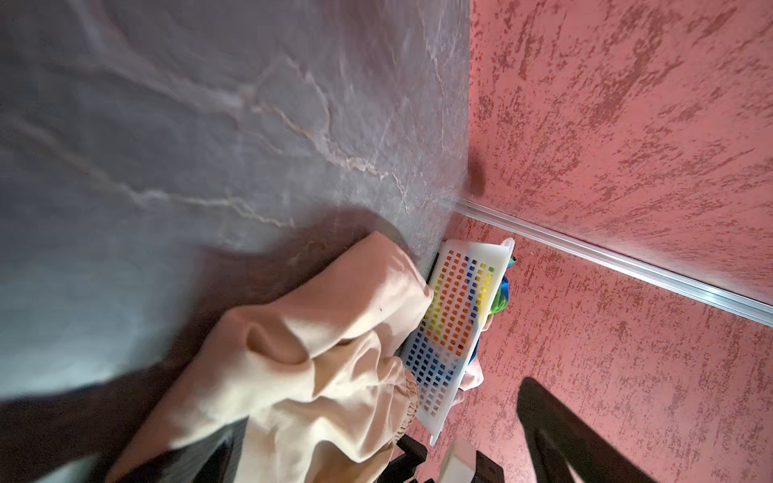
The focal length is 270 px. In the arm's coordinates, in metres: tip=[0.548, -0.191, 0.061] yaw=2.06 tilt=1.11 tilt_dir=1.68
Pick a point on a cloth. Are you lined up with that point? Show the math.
Cloth: at (296, 364)
Spot straight below the gripper: (327, 363)
Gap right in the image ≈ -0.009 m
Gap up in the image ≈ 0.015 m
Image right, in the arm's axes = (cos(yaw), sin(yaw)) = (cos(2.06), sin(2.06)) = (-0.470, 0.883)
Image up, in the arm's axes = (-sin(yaw), cos(yaw)) = (-0.883, -0.470)
Move = gap right × image right + gap up × image up = -0.009 × (-0.470, 0.883) + 0.015 × (-0.883, -0.470) = (-0.009, -0.015) m
Goal = tip + move = (0.548, -0.191) + (-0.009, -0.015) = (0.539, -0.206) m
Length of the move = √((-0.009)² + (-0.015)²) = 0.017 m
Lined up (within 0.02 m)? 0.017 < 0.02, so yes
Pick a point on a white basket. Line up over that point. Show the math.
White basket: at (471, 265)
Spot straight below the gripper: (327, 363)
Gap right in the image ≈ 0.286 m
Gap up in the image ≈ -0.240 m (measured in the arm's xy plane; from this camera angle, the point appears above the landing spot)
Image right, in the arm's axes = (cos(yaw), sin(yaw)) = (cos(2.06), sin(2.06)) = (-0.470, 0.883)
Image up, in the arm's axes = (-sin(yaw), cos(yaw)) = (-0.883, -0.470)
Move = gap right × image right + gap up × image up = 0.286 × (-0.470, 0.883) + (-0.240) × (-0.883, -0.470) = (0.078, 0.365) m
Goal = tip + move = (0.548, -0.191) + (0.078, 0.365) = (0.626, 0.174) m
Length of the move = √(0.078² + 0.365²) = 0.373 m
Lined up to begin with (within 0.02 m)? 0.373 ≥ 0.02, so no
